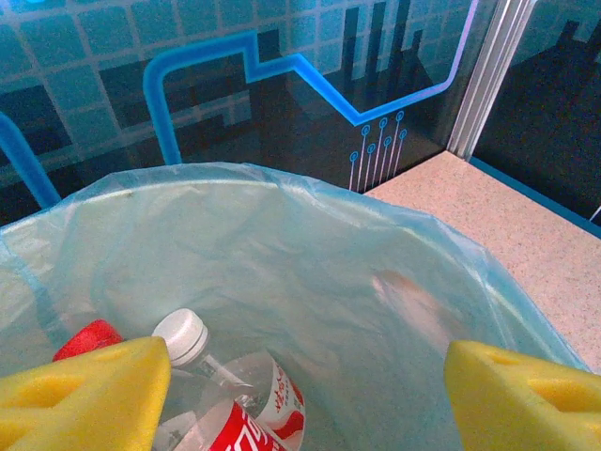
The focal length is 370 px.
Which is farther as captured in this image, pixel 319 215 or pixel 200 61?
pixel 200 61

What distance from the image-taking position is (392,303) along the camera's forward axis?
0.589 feet

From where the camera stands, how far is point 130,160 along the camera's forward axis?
0.348 m

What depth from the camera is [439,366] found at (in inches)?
6.60

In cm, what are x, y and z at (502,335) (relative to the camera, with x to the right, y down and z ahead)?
(7.1, 3.9, 12.8)

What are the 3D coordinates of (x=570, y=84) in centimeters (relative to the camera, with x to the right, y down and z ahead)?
(40.7, -21.2, 54.5)

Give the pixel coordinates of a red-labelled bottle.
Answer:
(228, 400)

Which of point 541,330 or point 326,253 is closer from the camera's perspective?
point 541,330

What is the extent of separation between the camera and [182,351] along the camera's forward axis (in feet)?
0.717

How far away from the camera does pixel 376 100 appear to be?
515 mm

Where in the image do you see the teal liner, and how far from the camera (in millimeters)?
(282,244), 193 millimeters

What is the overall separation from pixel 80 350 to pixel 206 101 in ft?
0.857

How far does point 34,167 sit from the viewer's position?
11.81 inches

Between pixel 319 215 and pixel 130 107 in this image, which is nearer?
pixel 319 215

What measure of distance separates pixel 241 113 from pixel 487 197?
460 millimetres

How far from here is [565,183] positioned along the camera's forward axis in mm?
612

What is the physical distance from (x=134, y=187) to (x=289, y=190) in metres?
0.073

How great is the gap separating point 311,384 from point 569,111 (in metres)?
0.580

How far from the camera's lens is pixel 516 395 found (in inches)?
2.50
